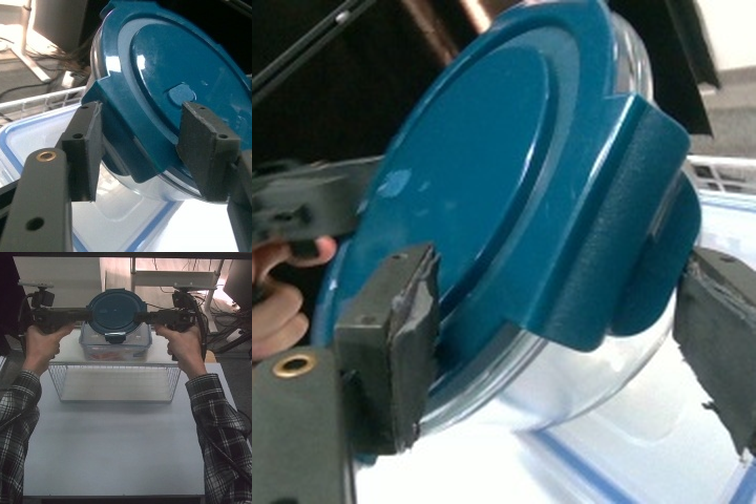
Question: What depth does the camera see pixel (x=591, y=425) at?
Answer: 15.3 centimetres

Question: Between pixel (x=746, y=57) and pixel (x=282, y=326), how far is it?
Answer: 187.5 centimetres

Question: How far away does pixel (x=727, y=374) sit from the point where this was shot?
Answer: 7.9 centimetres

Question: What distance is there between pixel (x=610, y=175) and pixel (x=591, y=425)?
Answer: 9.4 centimetres

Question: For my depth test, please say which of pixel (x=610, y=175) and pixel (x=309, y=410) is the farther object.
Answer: pixel (x=610, y=175)

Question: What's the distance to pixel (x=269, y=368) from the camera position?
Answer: 6.9 centimetres

